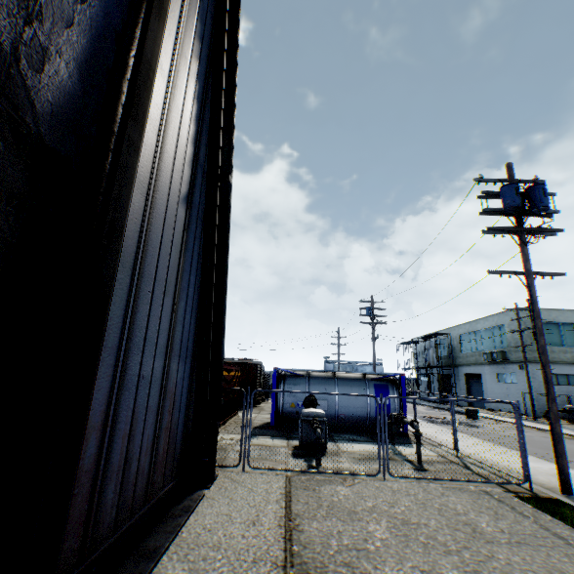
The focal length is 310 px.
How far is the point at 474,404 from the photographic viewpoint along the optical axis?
37711mm

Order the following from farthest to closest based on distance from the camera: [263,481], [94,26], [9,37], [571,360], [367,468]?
1. [571,360]
2. [367,468]
3. [263,481]
4. [94,26]
5. [9,37]

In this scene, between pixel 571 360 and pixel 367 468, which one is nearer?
pixel 367 468

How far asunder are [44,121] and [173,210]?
2.41 metres

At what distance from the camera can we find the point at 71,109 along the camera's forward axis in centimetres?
234

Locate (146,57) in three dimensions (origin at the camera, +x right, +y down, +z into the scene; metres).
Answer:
(-1.44, -2.35, 3.16)

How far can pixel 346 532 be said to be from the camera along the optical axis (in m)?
4.42

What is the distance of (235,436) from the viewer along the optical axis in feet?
43.3

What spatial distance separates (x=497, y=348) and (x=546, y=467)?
26.0 m

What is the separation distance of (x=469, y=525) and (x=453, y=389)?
4295cm

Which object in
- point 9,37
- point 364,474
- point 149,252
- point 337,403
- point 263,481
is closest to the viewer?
point 9,37

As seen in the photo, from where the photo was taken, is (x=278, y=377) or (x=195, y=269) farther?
(x=278, y=377)

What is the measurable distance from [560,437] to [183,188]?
438 inches

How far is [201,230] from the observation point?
19.5 ft

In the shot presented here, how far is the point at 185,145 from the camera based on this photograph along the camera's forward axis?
4.92 m

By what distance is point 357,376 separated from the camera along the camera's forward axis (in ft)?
55.6

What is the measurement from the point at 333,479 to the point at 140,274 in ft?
19.4

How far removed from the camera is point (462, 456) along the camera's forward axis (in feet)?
38.9

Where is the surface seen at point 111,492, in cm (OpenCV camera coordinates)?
(-179, 210, 314)

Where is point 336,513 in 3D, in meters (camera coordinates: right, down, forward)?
(0.77, 3.62, 5.00)

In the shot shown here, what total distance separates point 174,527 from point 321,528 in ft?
6.73

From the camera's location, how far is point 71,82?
2.33 metres

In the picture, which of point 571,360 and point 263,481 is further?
point 571,360
